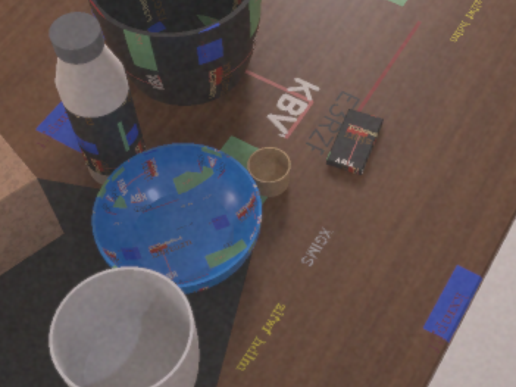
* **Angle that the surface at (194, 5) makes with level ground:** 72°
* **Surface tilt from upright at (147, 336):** 90°
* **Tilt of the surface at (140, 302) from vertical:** 5°
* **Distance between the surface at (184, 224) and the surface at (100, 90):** 115mm
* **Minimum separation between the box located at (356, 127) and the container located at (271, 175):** 29mm
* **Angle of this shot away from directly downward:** 32°
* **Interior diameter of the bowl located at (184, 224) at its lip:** 108mm
